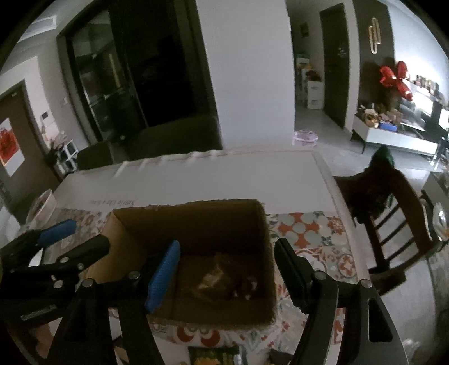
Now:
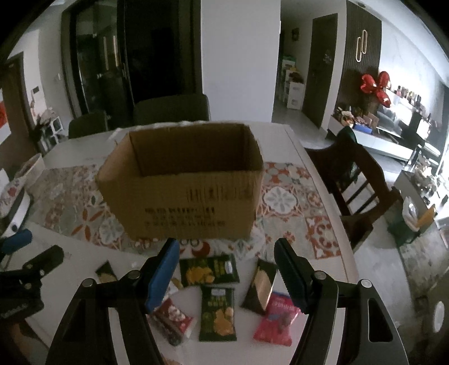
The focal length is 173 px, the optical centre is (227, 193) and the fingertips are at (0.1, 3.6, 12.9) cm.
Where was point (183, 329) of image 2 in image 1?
out of view
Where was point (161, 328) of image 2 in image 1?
out of view
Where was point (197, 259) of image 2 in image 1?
[206, 349]
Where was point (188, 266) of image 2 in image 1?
[197, 356]
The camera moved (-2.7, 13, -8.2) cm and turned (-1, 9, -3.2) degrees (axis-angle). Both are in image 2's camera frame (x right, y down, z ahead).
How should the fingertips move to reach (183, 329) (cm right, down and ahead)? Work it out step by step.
Match in image 1: out of view, so can't triangulate
Depth ≈ 17.8 cm
Right of the camera ≈ -6.0 cm
Down from the camera ≈ 18.6 cm
Offset = (right, down, depth) - fingertips = (-6.0, 18.6, 17.8) - (0.1, 3.6, 12.9) = (-6.1, 15.0, 4.9) cm
Between the fingers? no
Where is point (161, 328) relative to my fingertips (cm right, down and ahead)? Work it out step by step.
Match in image 1: out of view, so can't triangulate
Depth ≈ 17.4 cm
Right of the camera ≈ -9.2 cm
Down from the camera ≈ 18.9 cm
Offset = (right, down, depth) - fingertips = (-9.2, 18.9, 17.4) - (0.1, 3.6, 12.9) = (-9.3, 15.3, 4.5) cm
Between the fingers? no
